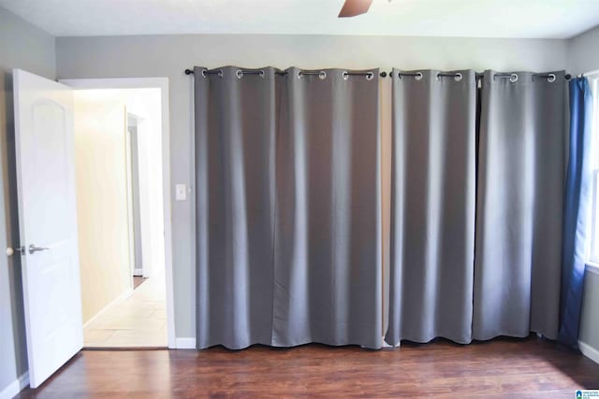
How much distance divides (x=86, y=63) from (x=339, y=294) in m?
2.65

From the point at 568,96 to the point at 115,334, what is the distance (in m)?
4.19

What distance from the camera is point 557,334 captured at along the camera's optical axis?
2520mm

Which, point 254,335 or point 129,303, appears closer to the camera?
point 254,335

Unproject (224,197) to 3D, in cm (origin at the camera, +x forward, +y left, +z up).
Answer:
(241, 57, 1)

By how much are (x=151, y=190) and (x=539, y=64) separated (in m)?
4.63

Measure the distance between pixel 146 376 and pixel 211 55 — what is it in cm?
240

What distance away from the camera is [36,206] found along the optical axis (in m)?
2.06

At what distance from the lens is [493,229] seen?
2.47m

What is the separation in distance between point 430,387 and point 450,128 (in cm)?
184

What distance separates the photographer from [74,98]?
8.92ft

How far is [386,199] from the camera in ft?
8.23

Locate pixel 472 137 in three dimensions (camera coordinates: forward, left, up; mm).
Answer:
(2393, -1294, 463)

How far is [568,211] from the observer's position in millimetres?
2451

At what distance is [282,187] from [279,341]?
120cm

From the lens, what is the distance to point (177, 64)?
2.46m

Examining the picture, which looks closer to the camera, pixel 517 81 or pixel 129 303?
pixel 517 81

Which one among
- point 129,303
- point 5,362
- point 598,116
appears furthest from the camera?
point 129,303

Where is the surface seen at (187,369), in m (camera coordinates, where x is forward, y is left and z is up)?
(2.30, 0.80, -1.23)

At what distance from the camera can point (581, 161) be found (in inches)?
92.7

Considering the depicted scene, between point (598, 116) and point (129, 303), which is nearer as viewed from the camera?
point (598, 116)

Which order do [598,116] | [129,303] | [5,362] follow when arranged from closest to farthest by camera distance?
[5,362], [598,116], [129,303]

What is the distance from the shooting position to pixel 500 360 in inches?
93.9
